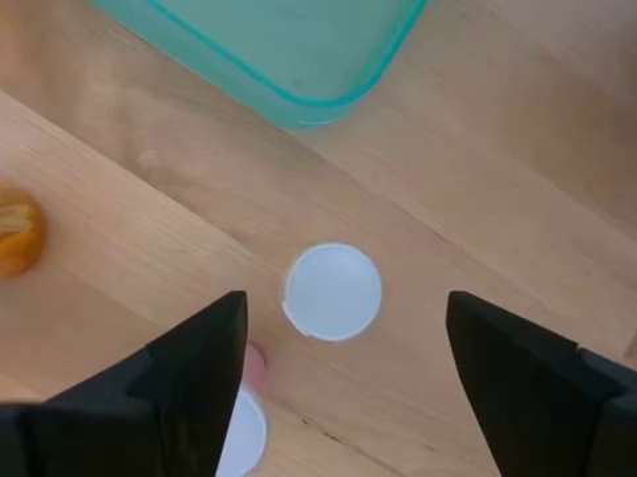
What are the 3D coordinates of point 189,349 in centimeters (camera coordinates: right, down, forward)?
(-2.2, 1.9, 7.2)

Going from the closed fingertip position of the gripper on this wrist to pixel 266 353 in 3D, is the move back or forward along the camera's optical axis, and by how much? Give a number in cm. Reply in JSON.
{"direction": "forward", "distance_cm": 6.9}

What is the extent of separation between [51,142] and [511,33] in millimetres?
201

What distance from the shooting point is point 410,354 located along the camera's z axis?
0.183 metres

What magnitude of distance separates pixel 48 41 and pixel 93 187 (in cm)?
6.2

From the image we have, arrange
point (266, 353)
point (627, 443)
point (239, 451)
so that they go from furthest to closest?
point (266, 353) > point (239, 451) > point (627, 443)

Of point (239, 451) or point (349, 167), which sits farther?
point (349, 167)

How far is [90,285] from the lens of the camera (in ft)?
0.565

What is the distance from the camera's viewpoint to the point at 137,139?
0.572 ft

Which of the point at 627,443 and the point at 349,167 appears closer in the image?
the point at 627,443

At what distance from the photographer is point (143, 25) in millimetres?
175

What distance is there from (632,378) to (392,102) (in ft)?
0.477

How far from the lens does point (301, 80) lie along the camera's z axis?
7.09 inches

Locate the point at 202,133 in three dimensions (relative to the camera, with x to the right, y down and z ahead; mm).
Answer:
(-48, -44, 177)

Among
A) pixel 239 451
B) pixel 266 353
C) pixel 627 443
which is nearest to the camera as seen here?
pixel 627 443

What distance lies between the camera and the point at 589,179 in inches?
7.54

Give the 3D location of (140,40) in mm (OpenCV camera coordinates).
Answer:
(-73, -81, 175)

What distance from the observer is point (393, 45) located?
0.183m

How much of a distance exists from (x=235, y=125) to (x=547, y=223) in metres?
0.143

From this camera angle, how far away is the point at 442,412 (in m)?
0.185

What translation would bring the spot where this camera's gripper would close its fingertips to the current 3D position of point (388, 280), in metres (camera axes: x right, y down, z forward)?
(0.019, -0.001, 0.074)

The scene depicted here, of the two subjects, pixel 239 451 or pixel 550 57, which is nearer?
pixel 239 451

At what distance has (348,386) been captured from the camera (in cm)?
18.1

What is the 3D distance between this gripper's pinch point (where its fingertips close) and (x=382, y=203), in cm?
8.3

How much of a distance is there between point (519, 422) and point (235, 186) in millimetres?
134

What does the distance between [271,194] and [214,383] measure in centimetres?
11.0

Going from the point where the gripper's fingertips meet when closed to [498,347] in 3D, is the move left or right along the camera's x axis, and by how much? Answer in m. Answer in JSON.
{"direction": "right", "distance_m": 0.025}
